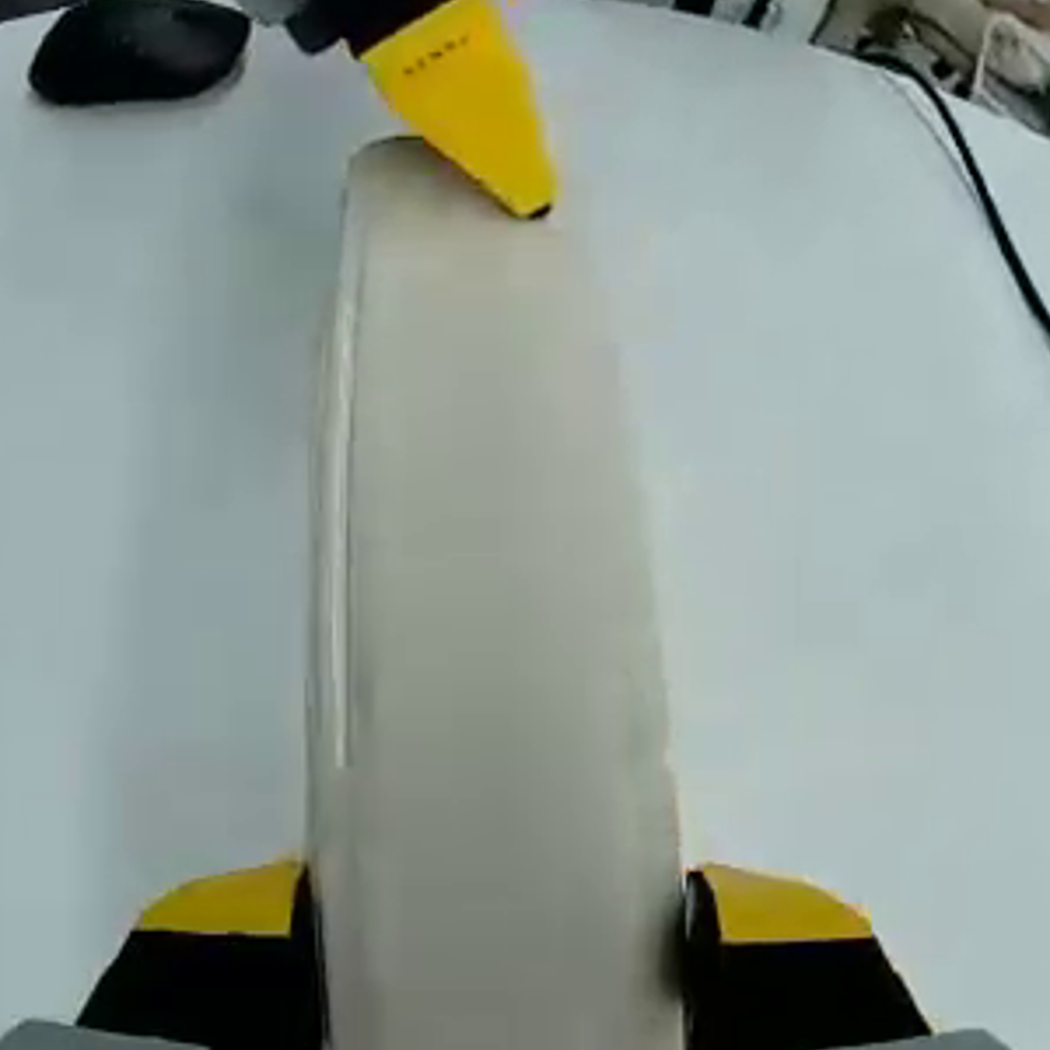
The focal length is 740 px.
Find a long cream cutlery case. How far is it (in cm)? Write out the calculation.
Pixel: (495, 778)
Endpoints: (310, 751), (666, 728)
Apparent size = sqrt((666 - 310)^2 + (751 - 728)^2) = 357 px
Actual size: about 5.5 cm
Depth = focal length * actual size / apparent size = 740 * 5.5 / 357 = 11.4 cm
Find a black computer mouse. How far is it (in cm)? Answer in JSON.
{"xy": [138, 50], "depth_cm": 21.7}
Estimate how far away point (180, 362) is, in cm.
18.5
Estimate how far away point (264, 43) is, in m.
0.26
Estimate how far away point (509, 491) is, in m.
0.12
